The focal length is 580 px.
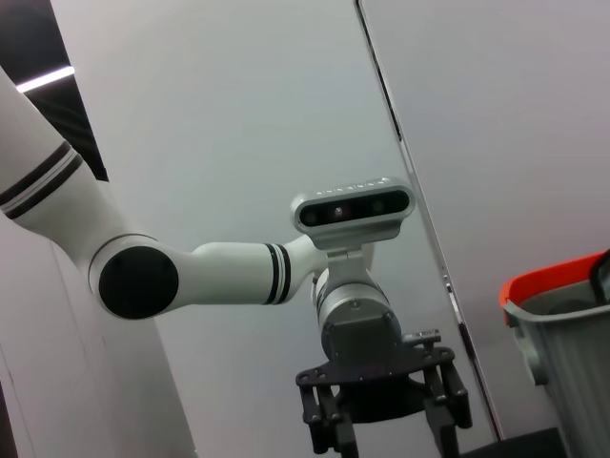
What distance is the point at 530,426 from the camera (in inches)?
26.86

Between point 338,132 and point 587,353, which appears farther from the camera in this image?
point 338,132

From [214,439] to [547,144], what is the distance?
0.54m

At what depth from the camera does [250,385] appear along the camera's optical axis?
0.72m

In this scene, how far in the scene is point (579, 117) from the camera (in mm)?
695

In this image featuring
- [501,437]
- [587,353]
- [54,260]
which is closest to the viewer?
[587,353]

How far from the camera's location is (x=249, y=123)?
736mm

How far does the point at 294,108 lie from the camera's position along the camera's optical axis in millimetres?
729

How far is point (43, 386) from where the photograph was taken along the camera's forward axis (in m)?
1.22

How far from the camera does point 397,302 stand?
0.70 meters

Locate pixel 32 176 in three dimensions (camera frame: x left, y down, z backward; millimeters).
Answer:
(198, -38, -414)

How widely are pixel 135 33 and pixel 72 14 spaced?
0.314 feet

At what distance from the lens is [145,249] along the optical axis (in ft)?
1.45

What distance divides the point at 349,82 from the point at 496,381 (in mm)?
403

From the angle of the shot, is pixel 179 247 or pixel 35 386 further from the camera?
pixel 35 386

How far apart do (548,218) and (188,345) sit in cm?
46.9

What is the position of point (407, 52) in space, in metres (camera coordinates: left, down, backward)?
(-0.118, -0.221, -0.716)

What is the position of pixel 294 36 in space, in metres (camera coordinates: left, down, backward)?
(0.022, -0.245, -0.732)

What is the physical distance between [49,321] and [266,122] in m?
0.77

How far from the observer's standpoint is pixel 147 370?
3.933 feet

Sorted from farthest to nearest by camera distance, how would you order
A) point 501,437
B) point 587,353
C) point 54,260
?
point 54,260
point 501,437
point 587,353

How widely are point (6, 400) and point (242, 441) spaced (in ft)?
2.44

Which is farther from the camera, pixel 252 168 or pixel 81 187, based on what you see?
pixel 252 168
